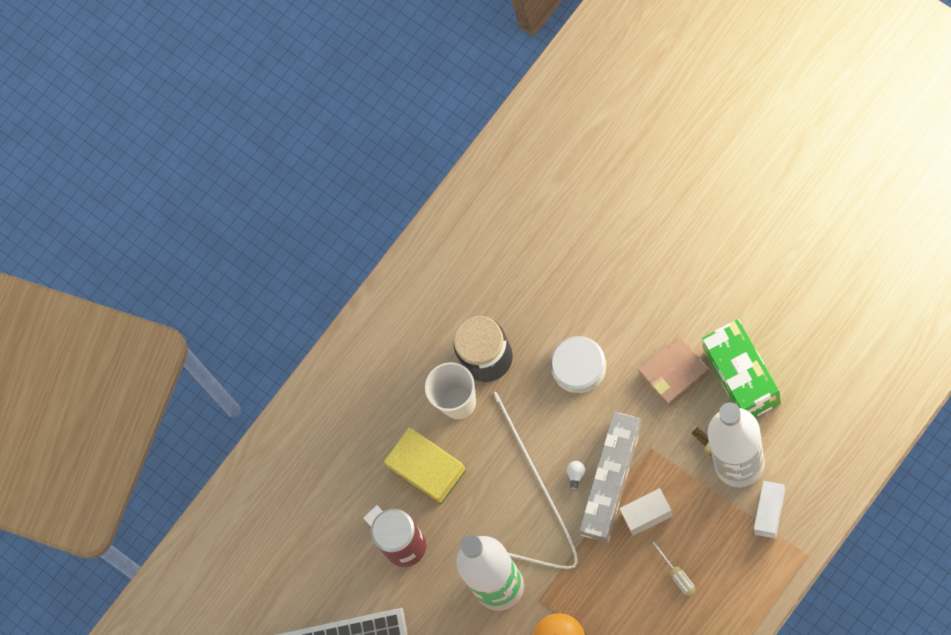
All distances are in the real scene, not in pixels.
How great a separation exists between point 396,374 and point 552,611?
0.45 m

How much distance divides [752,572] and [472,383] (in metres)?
0.51

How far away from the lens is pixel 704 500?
12.832ft

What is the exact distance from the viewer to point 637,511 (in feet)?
12.73

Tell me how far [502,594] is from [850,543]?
1.19m

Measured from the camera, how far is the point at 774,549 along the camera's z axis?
3.88m

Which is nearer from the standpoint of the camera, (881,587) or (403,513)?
(403,513)

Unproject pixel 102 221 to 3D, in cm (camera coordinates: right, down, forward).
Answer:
(-75.5, -19.5, 520.6)

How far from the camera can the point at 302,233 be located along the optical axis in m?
5.14

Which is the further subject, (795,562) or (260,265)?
(260,265)

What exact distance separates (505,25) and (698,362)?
144.6 centimetres

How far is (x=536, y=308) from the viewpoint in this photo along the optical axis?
159.07 inches

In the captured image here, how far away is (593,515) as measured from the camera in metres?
3.89

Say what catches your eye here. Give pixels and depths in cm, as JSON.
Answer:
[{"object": "jar", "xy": [483, 348], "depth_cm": 392.4}, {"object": "bulb", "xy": [575, 474], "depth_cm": 392.8}]

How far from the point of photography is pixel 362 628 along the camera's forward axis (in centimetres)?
391.7

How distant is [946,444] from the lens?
4829 millimetres

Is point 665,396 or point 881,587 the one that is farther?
point 881,587

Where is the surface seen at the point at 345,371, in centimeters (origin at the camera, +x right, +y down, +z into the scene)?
(-20.4, 8.5, 405.5)
